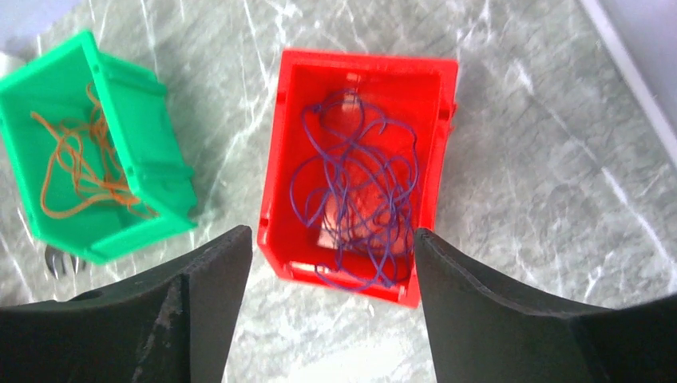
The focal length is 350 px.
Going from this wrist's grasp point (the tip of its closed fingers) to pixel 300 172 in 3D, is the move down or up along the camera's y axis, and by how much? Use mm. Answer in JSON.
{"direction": "up", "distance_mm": 32}

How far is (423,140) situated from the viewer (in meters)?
0.292

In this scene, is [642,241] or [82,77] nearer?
[642,241]

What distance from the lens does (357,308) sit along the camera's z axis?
0.316 metres

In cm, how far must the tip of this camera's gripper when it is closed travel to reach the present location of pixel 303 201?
14.8

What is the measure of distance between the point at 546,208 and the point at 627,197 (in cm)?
5.8

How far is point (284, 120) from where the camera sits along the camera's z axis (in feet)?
0.797

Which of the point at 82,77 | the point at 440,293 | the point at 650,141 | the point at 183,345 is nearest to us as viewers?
the point at 183,345

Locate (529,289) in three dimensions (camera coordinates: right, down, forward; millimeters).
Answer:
(44, 24, 82)

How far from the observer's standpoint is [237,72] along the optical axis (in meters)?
0.335

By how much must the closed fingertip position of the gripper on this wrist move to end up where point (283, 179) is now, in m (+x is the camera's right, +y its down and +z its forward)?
(-0.039, -0.027, 0.105)

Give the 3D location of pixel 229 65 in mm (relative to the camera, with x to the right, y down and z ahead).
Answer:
(-113, -122, 337)

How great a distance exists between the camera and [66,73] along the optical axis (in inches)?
11.99

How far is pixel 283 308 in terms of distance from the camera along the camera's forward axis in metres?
0.332

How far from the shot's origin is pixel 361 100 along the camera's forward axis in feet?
0.993

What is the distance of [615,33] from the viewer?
0.882 ft

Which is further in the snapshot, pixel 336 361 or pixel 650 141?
pixel 336 361

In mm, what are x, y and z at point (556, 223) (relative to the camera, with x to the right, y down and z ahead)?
(170, 27, 277)

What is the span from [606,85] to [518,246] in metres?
0.142

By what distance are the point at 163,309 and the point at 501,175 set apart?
0.890ft

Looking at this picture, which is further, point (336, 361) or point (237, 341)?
point (237, 341)

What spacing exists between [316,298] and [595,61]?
0.306m

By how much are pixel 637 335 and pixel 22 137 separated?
0.423 metres

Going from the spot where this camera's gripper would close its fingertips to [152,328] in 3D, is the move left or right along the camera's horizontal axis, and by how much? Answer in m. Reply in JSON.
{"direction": "left", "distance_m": 0.035}

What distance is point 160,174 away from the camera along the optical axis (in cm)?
29.5

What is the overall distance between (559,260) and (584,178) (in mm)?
68

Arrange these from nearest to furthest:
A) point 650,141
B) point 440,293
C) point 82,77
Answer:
point 440,293 → point 650,141 → point 82,77
